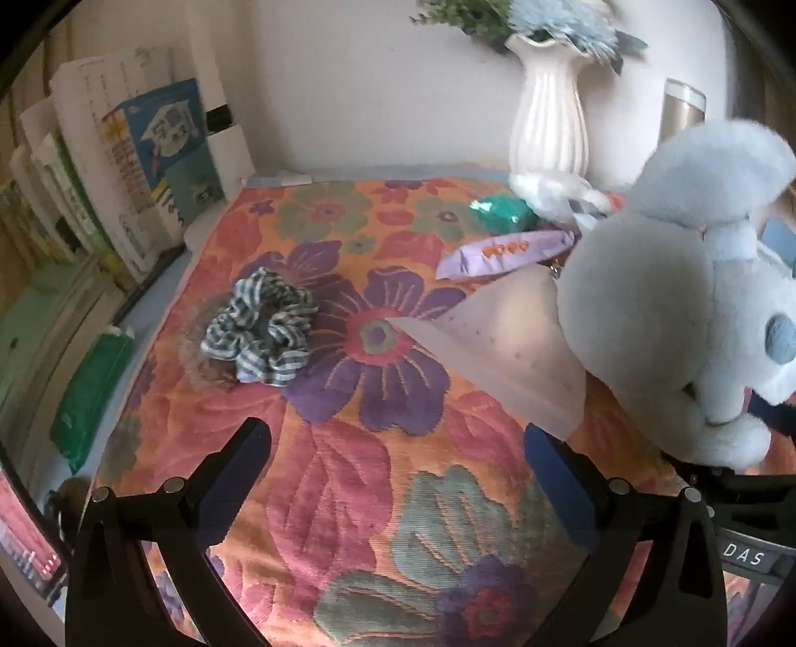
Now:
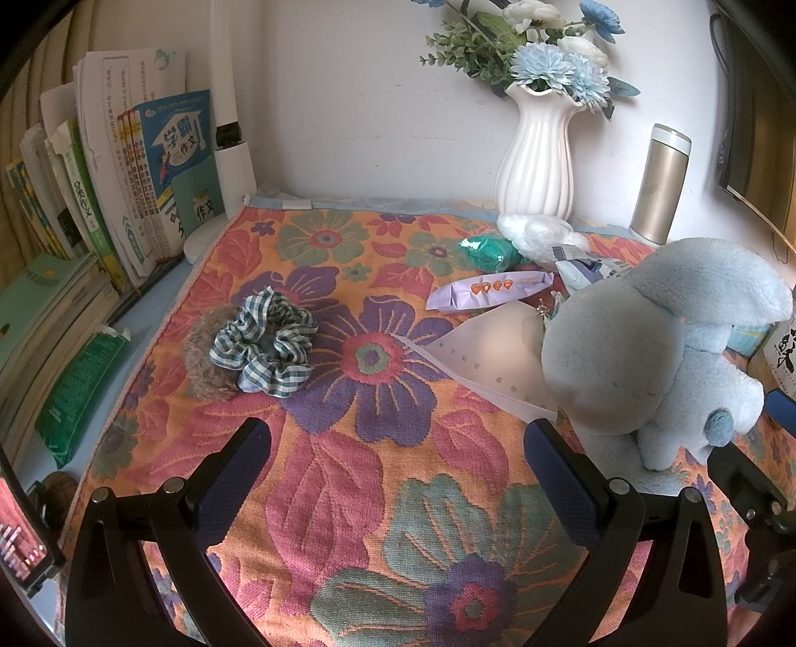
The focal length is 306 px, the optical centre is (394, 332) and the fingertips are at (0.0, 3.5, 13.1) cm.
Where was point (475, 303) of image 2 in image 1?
[489, 268]
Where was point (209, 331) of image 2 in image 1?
[201, 321]
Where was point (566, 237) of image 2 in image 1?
[585, 195]
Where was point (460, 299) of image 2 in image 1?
[471, 265]
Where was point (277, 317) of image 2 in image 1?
[273, 299]
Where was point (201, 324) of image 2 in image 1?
[195, 315]
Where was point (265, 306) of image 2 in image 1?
[256, 289]
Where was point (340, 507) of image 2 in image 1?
[344, 506]
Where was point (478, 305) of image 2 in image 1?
[492, 271]
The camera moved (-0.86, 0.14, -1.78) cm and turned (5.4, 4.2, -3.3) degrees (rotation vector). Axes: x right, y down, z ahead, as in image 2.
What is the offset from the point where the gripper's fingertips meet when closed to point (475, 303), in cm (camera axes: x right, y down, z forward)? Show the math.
Same point in image 1: (489, 268)
Lens distortion: small
Corrected for the turn = (489, 268) rotated by (-5.4, -4.2, 3.3) degrees = (466, 303)
Disparity in x = 466 - 475 = -9 px, too small to triangulate
Depth by eye: about 19.1 cm
Right of the camera: about 5.2 cm
Down from the camera: about -1.9 cm
Offset = (right, down, depth) - fingertips = (5.2, -1.9, 19.1) - (0.0, 3.5, 13.1) = (5.2, -5.4, 6.0) cm
Between the fingers? no
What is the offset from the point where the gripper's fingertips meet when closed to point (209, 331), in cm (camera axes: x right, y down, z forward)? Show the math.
Same point in image 1: (201, 321)
Lens distortion: too large to triangulate
Depth by eye: about 15.2 cm
Right of the camera: about -10.6 cm
Down from the camera: about -0.1 cm
Offset = (right, down, depth) - fingertips = (-10.6, -0.1, 15.2) - (0.0, 3.5, 13.1) = (-10.6, -3.6, 2.1) cm
Between the fingers? no
